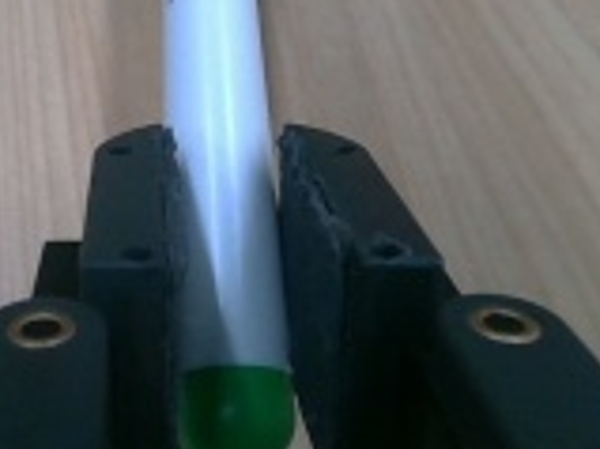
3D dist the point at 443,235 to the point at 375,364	6.0 cm.
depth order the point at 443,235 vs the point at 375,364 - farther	The point at 443,235.
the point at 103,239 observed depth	7.5 cm.
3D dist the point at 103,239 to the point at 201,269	1.8 cm.
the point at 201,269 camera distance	9.1 cm.
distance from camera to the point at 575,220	13.9 cm.
